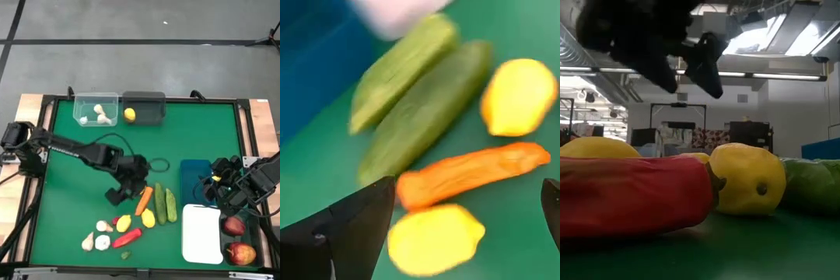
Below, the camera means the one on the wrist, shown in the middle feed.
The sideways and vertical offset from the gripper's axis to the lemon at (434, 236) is 0.019 m left and 0.058 m down.
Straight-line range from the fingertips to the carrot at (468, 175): 0.070 m.
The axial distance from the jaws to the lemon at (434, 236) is 0.036 m.
